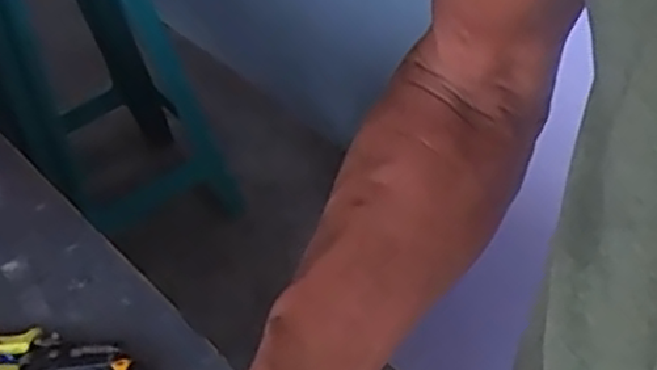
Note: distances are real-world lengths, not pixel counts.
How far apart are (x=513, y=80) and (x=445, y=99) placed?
0.03m

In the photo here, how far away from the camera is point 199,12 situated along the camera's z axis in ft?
6.28

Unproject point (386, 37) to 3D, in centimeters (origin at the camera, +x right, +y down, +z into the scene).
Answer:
(13.2, -32.8, 197.7)

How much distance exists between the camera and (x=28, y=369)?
0.66m

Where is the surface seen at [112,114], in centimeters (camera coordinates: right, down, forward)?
(-48.5, -15.4, 201.3)

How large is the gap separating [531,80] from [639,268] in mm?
171

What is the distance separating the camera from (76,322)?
701mm

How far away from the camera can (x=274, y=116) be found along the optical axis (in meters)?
1.95

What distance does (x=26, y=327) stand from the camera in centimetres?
70.5

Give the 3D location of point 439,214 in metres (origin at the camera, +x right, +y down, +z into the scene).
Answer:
(0.052, 0.014, 0.397)

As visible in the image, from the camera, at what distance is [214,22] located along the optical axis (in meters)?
1.92

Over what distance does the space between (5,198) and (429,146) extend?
1.897ft

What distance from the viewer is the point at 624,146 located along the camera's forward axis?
0.26m

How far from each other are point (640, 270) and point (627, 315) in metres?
0.02

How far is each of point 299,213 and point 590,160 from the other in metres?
1.59

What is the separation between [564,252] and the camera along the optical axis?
32.3 cm

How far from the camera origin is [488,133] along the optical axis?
42.5 cm

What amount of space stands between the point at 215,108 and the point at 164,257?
1.191ft
